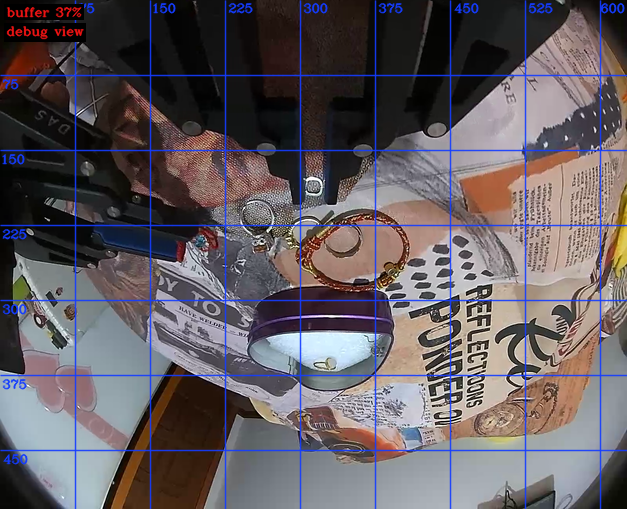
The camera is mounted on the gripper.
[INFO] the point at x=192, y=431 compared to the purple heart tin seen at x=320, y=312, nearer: The purple heart tin seen at x=320, y=312
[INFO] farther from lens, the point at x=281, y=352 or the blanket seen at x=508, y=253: The point at x=281, y=352
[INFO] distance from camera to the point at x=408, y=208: 11.8cm
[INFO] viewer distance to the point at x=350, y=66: 7.3cm
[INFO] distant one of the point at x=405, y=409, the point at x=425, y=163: The point at x=405, y=409
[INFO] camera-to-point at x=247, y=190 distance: 12.5cm
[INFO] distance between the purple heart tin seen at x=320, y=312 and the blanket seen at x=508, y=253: 12.6cm
